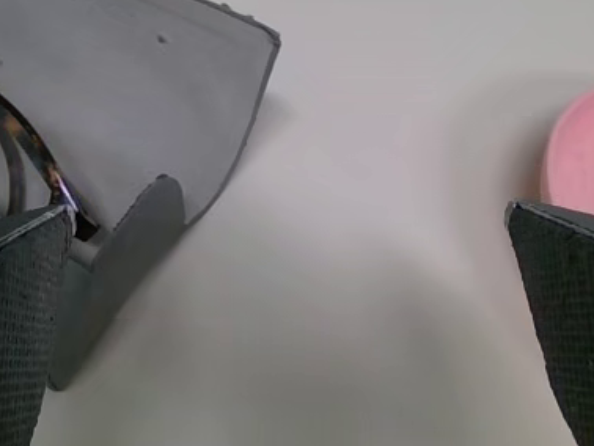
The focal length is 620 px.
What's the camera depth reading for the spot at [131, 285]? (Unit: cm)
~16.3 cm
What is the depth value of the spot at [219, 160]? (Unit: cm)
~20.2 cm
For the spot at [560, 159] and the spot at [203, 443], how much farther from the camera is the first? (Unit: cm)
~8.0 cm
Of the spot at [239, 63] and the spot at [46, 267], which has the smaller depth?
the spot at [46, 267]
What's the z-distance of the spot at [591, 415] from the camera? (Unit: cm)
~8.3 cm
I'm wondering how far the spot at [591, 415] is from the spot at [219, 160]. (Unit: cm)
~14.1 cm
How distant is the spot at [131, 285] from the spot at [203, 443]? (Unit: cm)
~4.5 cm
